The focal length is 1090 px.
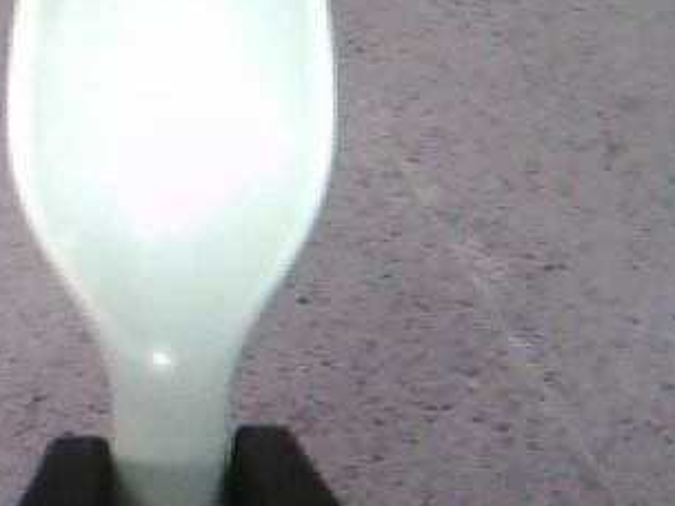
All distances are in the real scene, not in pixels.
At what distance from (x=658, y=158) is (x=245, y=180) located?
369mm

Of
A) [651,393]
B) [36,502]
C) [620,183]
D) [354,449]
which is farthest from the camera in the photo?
[620,183]

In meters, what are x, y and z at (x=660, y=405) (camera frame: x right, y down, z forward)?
(0.111, 0.053, 0.410)

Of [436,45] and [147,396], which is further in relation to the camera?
[436,45]

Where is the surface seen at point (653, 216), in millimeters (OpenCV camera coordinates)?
(118, -14, 442)

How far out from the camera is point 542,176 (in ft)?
1.45

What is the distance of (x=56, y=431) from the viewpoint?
36.2 centimetres

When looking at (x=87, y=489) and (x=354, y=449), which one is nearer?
(x=87, y=489)

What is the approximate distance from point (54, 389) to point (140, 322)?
0.27 m

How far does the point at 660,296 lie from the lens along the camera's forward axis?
42.9 cm

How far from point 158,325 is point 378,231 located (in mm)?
310

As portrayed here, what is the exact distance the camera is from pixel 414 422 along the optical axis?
0.39 metres

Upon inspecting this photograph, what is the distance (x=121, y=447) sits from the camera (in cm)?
11.1

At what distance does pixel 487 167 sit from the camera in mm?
438

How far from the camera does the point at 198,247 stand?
0.11 m

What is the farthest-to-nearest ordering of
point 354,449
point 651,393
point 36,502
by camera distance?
point 651,393, point 354,449, point 36,502

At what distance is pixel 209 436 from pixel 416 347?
0.959 feet

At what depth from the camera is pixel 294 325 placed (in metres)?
0.40

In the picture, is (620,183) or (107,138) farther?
(620,183)

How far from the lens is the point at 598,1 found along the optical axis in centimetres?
48.2

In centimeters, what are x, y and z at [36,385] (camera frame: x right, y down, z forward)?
(-10.3, 4.6, 36.8)

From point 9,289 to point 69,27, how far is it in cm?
29.1
